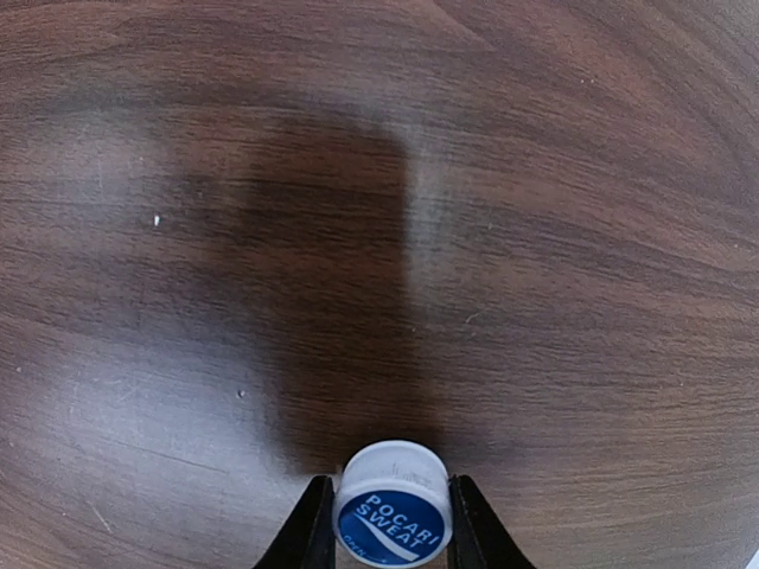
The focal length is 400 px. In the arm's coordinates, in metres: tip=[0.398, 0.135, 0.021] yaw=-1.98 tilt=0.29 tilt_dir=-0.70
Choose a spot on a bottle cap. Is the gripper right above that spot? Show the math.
Bottle cap: pixel (391, 516)
Spot straight below the gripper: (392, 497)
Offset right in the picture ≈ -0.001 m
Offset up in the picture ≈ 0.006 m (measured parallel to the ground, though from here the point appears below the landing spot)
Picture right, in the arm's axes = (cos(yaw), sin(yaw)) = (cos(-1.98), sin(-1.98)) = (-0.398, -0.917)
Picture up, in the arm's axes = (-sin(yaw), cos(yaw)) = (0.917, -0.398)
Move = offset right × picture right + offset up × picture up = -0.001 × (-0.398, -0.917) + 0.006 × (0.917, -0.398) = (0.006, -0.001) m
Goal = tip + move = (0.398, 0.135) + (0.006, -0.001) = (0.404, 0.134) m
Distance to move = √(0.006² + (-0.001)²) = 0.006 m
Lined up (within 0.02 m)? 0.006 < 0.02, so yes
